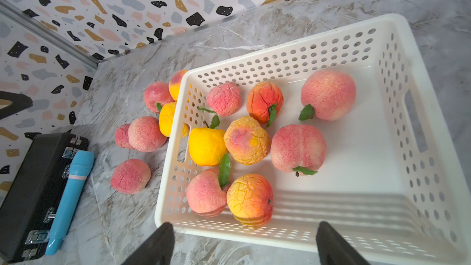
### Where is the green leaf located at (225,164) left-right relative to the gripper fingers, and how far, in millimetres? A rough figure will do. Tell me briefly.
34 millimetres to the left or so.

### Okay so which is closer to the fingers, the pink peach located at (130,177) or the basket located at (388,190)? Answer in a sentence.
My pick is the basket.

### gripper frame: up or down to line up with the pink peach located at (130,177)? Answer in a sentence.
To aim directly at the pink peach located at (130,177), the end effector must shift, in its own frame, down.

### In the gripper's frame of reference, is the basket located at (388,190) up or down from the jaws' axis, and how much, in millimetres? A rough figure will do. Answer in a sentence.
The gripper's vertical error to the basket located at (388,190), expressed in its own frame, is 77 millimetres down.

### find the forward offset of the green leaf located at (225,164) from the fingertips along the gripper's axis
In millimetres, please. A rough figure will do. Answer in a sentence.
The green leaf located at (225,164) is 168 millimetres ahead.

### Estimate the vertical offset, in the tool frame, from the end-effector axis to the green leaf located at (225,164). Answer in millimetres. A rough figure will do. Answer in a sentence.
The up/down move of the end effector in its own frame that lines it up with the green leaf located at (225,164) is 82 millimetres down.

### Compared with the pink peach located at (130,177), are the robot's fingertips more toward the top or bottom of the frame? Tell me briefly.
The robot's fingertips are nearer the bottom of the frame than the pink peach located at (130,177).

